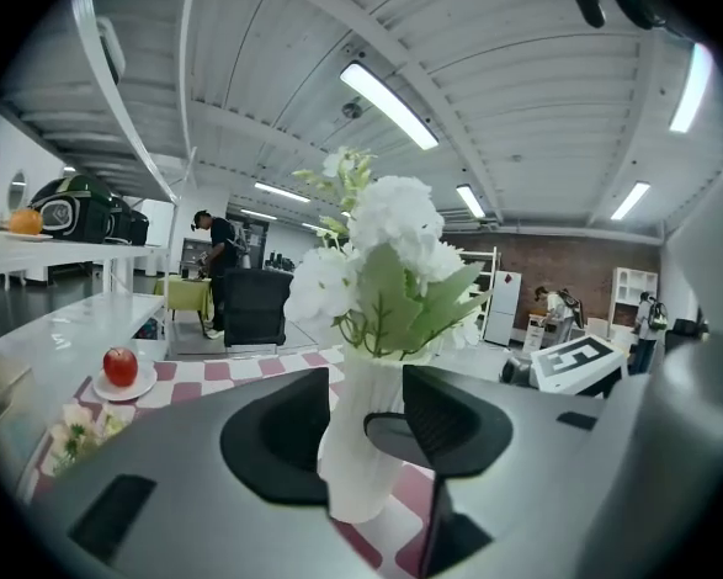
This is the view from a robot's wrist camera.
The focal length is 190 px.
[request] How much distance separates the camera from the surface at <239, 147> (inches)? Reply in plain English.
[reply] The range from the camera to the surface at <239, 147> is 91.1 inches.
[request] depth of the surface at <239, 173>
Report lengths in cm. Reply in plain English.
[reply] Along the camera's viewing axis, the surface at <239, 173> is 323.1 centimeters out.
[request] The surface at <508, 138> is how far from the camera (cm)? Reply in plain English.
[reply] The range from the camera to the surface at <508, 138> is 143.8 centimeters.
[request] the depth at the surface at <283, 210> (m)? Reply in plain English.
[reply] The distance between the lens and the surface at <283, 210> is 5.137 meters.
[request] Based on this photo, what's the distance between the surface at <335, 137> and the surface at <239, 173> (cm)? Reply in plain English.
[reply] A straight line from the surface at <335, 137> to the surface at <239, 173> would be 261.1 centimeters long.
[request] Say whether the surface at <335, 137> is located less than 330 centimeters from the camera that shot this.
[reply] Yes.
